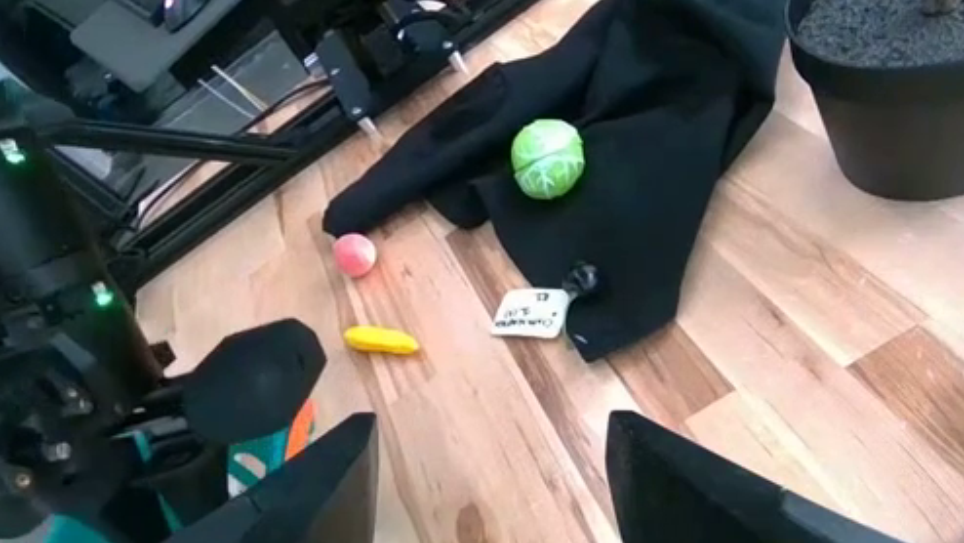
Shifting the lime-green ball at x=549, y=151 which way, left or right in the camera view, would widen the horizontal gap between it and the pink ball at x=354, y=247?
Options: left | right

right

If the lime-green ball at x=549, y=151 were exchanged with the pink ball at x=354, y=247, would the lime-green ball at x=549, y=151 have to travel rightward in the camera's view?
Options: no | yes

no

